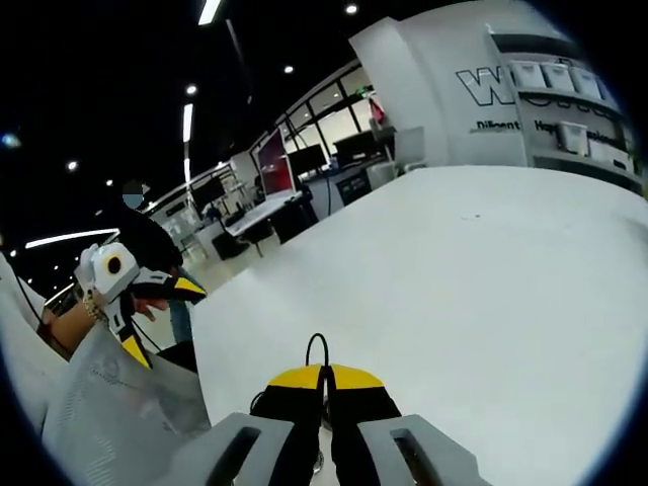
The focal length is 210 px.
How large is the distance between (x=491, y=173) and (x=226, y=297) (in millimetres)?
951

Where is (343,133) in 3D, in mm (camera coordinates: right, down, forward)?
(298, -2130, 3200)

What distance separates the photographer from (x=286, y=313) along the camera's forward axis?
13.22 inches

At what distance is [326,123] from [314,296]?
12.655ft

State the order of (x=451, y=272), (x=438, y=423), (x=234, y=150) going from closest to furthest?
1. (x=438, y=423)
2. (x=451, y=272)
3. (x=234, y=150)

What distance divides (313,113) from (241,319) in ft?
13.411

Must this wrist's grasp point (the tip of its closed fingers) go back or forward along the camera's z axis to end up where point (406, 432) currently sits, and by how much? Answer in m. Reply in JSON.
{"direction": "back", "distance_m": 0.081}

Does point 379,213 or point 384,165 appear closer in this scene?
point 379,213

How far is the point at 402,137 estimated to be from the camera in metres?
1.539

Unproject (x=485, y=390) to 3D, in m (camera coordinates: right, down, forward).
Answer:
(0.141, 0.117, 0.122)

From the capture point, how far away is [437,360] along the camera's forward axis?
0.174 meters

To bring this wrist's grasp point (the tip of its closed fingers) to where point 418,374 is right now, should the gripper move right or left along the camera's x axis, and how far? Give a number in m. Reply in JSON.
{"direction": "right", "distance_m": 0.085}

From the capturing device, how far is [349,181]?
6.428 ft

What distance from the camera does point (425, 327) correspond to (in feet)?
0.705

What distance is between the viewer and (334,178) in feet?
6.285

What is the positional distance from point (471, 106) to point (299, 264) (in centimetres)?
227.5

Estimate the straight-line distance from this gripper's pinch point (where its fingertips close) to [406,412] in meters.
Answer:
0.100

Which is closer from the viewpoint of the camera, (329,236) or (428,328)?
(428,328)

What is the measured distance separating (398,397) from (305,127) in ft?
14.492

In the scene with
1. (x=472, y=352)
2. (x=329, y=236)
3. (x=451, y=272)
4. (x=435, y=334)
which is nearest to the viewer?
(x=472, y=352)

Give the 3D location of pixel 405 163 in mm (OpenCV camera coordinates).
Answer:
(688, -821, 1640)

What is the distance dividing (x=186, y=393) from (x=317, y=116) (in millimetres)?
4190

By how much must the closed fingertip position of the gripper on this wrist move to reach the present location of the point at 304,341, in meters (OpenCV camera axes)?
(-0.033, 0.049, 0.141)

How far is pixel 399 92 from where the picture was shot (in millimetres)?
1673

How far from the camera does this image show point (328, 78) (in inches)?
106.17

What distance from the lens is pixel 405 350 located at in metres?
0.201

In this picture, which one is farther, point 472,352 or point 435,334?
point 435,334
